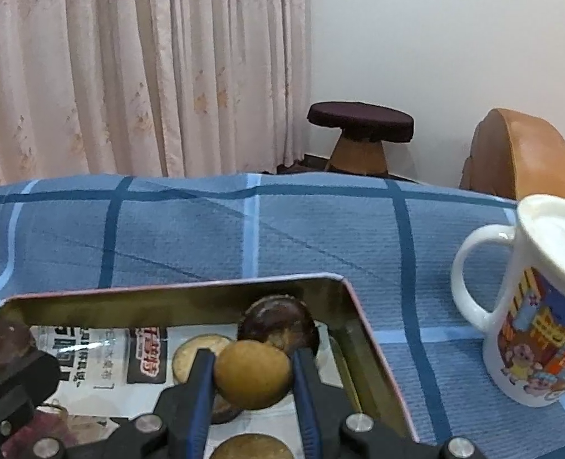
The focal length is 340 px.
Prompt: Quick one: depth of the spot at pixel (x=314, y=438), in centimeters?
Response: 7.1 centimeters

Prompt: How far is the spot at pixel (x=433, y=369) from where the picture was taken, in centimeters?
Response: 17.5 centimeters

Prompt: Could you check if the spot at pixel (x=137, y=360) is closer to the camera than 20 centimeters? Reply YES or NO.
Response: YES

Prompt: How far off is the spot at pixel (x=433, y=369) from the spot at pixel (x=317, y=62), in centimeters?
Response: 247.1 centimeters

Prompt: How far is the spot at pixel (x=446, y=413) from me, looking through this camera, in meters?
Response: 0.148 meters

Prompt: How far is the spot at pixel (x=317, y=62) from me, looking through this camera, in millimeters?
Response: 2266 millimeters

